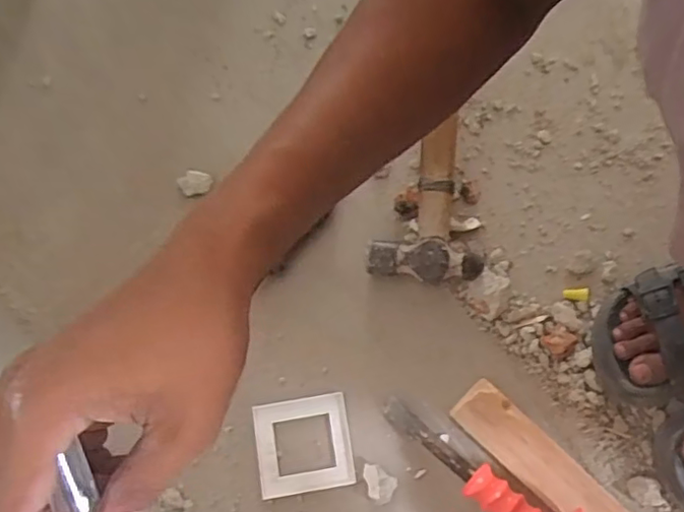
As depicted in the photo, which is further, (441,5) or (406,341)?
(406,341)

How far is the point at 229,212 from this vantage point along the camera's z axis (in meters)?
0.266

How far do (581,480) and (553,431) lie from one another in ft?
0.165

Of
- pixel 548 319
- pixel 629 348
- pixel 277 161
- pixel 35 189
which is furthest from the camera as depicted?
pixel 35 189

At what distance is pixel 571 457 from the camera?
520 millimetres

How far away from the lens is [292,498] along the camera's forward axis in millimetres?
546

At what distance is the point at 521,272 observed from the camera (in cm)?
58.8

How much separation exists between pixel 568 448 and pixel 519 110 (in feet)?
1.159

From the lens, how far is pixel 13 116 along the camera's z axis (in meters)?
0.712

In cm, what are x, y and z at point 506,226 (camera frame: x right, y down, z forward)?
(16.9, -2.9, 60.7)

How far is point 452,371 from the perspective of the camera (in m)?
0.570

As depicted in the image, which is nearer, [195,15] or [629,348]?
[629,348]

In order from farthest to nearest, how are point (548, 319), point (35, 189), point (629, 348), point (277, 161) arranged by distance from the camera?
point (35, 189)
point (548, 319)
point (629, 348)
point (277, 161)

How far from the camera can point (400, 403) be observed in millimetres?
547

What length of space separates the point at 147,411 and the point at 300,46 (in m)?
0.544

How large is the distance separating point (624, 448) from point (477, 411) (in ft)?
0.458

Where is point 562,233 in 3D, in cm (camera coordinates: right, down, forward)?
(22.6, -2.3, 60.0)

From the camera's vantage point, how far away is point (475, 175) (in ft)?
2.073

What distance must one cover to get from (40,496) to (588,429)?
45.3cm

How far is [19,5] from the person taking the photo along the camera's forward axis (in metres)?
0.754

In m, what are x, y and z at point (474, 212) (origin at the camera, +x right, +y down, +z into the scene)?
(0.138, -0.043, 0.620)

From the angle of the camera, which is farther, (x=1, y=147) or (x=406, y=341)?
(x=1, y=147)

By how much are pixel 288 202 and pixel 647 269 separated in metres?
0.438
